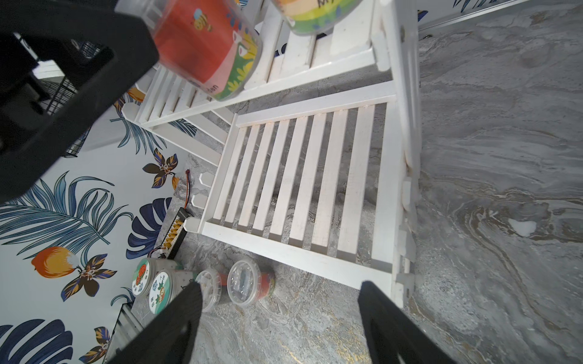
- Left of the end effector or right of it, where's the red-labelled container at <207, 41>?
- left
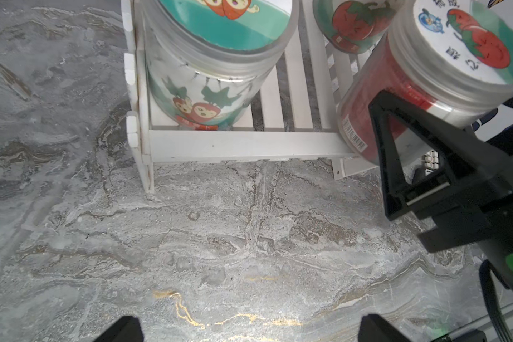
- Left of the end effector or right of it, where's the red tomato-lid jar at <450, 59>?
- right
